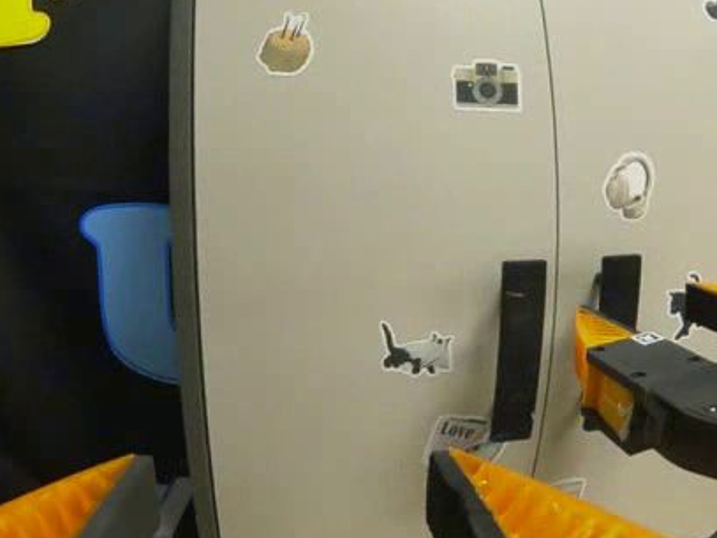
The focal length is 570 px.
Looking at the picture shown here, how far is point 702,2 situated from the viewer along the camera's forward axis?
0.371m

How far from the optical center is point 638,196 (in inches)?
15.49

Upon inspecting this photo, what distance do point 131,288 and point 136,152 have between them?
24.0 centimetres

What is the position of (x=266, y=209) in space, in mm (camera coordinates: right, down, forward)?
(-64, -47, 387)

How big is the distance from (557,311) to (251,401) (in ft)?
0.788

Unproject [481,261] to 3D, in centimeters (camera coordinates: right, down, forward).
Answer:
(8.9, -0.4, 39.9)

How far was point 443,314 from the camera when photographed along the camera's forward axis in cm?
40.6

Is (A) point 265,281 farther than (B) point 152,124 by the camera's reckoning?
No

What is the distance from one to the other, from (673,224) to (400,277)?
0.225 meters

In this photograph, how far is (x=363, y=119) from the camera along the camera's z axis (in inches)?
14.93

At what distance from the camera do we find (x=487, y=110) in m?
0.381

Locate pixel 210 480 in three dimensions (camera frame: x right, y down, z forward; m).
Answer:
(-0.115, 0.201, 0.425)

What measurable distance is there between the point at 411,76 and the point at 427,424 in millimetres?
294

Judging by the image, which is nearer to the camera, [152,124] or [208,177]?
[208,177]

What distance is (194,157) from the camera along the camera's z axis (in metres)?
0.378

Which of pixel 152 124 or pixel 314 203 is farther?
pixel 152 124

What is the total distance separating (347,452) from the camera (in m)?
0.424

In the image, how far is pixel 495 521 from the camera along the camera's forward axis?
0.115 m

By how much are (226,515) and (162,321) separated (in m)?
0.471

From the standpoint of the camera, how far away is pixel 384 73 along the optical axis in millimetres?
374

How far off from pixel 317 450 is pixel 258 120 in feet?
0.940
